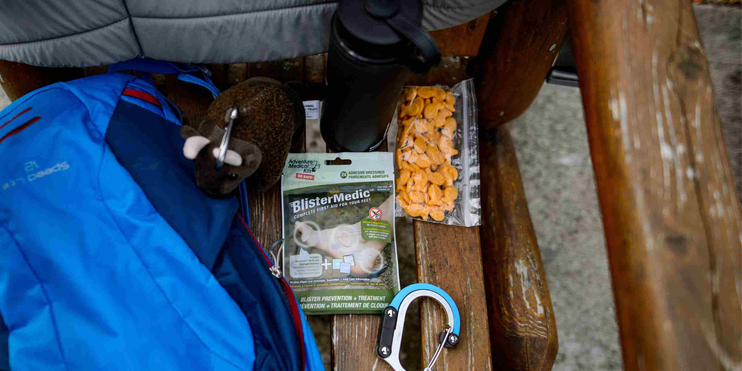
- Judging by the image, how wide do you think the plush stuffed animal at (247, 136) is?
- 8.7 centimeters.
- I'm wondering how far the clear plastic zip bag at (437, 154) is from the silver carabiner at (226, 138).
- 26.7 centimeters.
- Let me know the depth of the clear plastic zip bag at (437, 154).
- 61.7 centimeters.
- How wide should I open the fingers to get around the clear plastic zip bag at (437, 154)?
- 9.9 centimeters.
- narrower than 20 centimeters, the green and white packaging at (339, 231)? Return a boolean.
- True
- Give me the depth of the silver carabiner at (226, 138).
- 44.2 centimeters.
